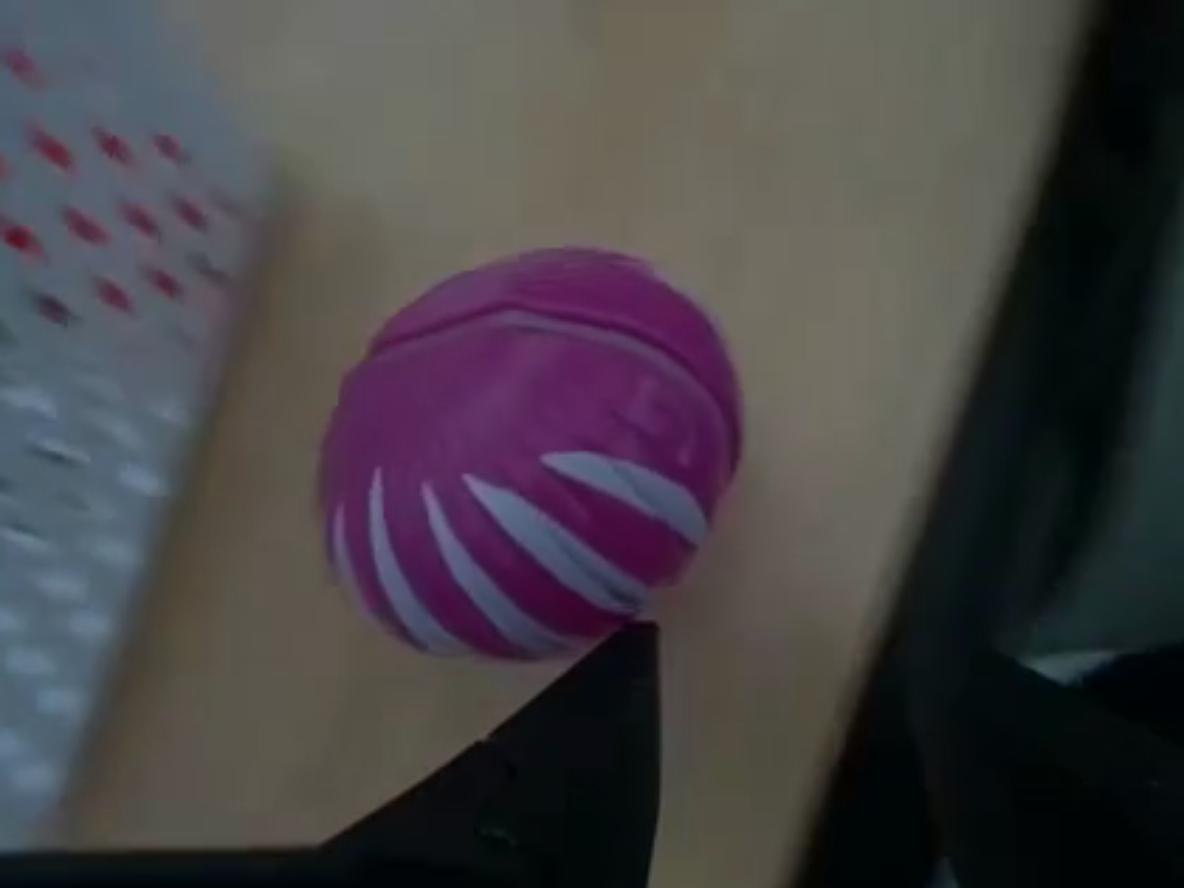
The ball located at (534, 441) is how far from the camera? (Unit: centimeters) 9.9 centimeters
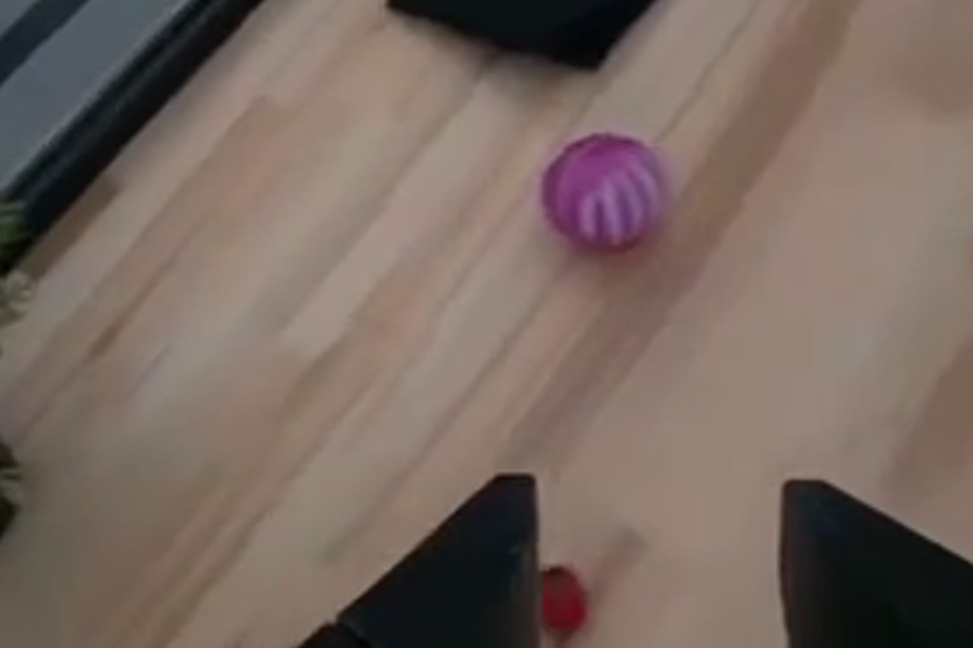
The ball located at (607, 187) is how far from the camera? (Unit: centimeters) 46.4 centimeters
